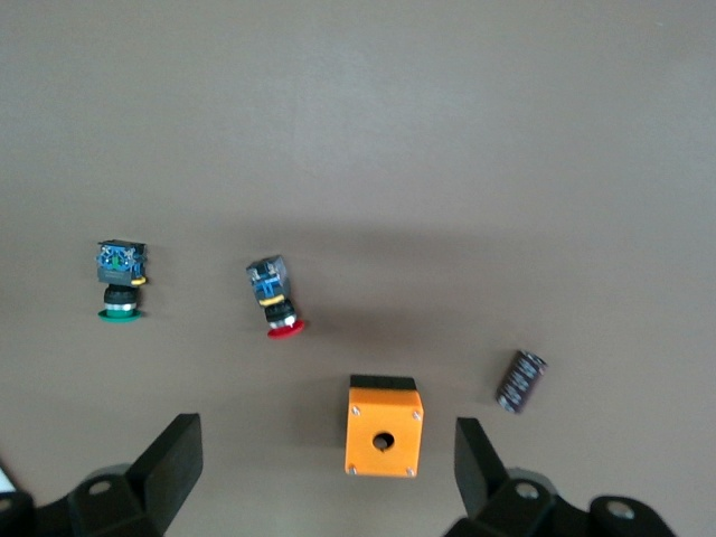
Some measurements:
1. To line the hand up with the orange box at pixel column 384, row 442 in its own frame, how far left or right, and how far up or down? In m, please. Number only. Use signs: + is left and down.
[-0.037, 0.143]
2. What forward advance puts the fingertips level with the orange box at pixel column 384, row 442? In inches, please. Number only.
10.0
